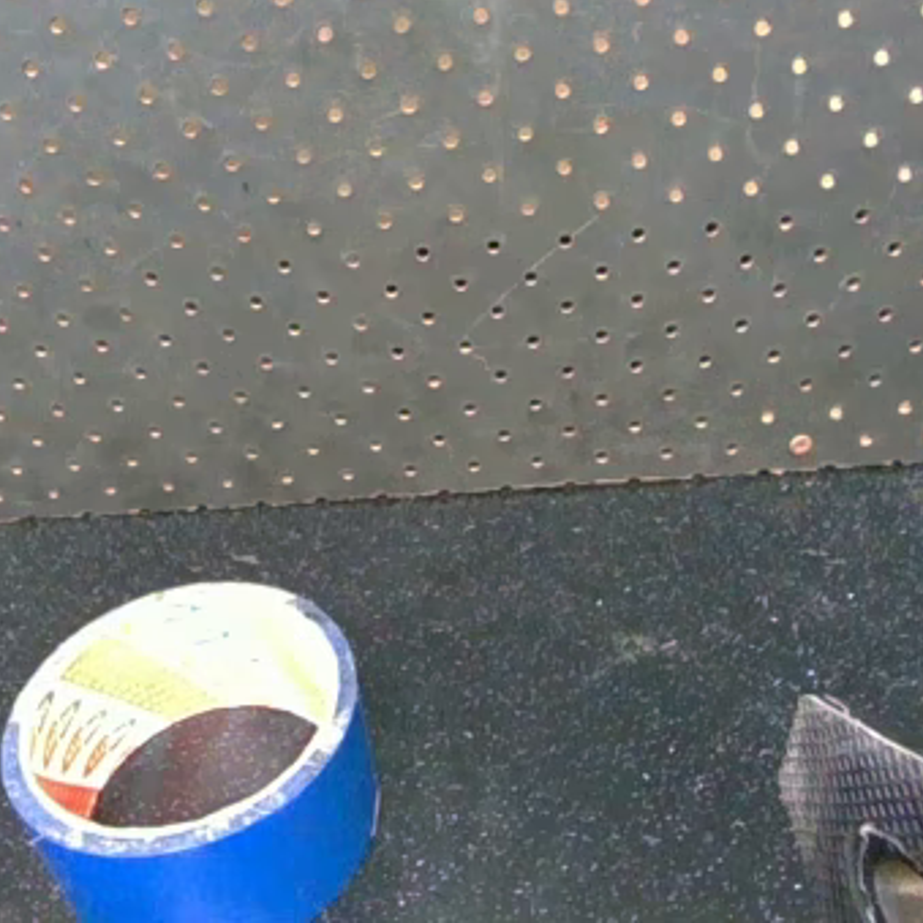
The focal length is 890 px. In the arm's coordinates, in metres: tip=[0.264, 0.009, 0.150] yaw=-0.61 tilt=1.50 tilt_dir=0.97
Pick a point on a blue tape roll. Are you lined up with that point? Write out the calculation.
Blue tape roll: at (257, 864)
Where the gripper would land if lowered straight down: below the picture
Error right in the picture ~ -0.042 m
Error up in the picture ~ 0.053 m
Picture right, in the arm's axes = (cos(yaw), sin(yaw)) = (cos(-0.61), sin(-0.61)) = (0.820, -0.573)
Picture up, in the arm's axes = (-sin(yaw), cos(yaw)) = (0.573, 0.820)
Move = error right * picture right + error up * picture up = -0.042 * (0.820, -0.573) + 0.053 * (0.573, 0.820) = (-0.004, 0.068) m
New position = tip + move = (0.264, 0.009) + (-0.004, 0.068) = (0.260, 0.077) m
Length of the move = sqrt((-0.004)**2 + 0.068**2) = 0.068 m
Lined up (within 0.02 m)? 0.068 >= 0.02, so no
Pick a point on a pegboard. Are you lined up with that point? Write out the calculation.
Pegboard: at (44, 230)
Where the gripper would land if lowered straight down: below the picture
Error right in the picture ~ -0.131 m
Error up in the picture ~ 0.250 m
Picture right, in the arm's axes = (cos(yaw), sin(yaw)) = (cos(-0.61), sin(-0.61)) = (0.820, -0.573)
Picture up, in the arm's axes = (-sin(yaw), cos(yaw)) = (0.573, 0.820)
Move = error right * picture right + error up * picture up = -0.131 * (0.820, -0.573) + 0.250 * (0.573, 0.820) = (0.036, 0.280) m
New position = tip + move = (0.264, 0.009) + (0.036, 0.280) = (0.300, 0.289) m
Length of the move = sqrt(0.036**2 + 0.280**2) = 0.282 m
Lined up (within 0.02 m)? 0.282 >= 0.02, so no
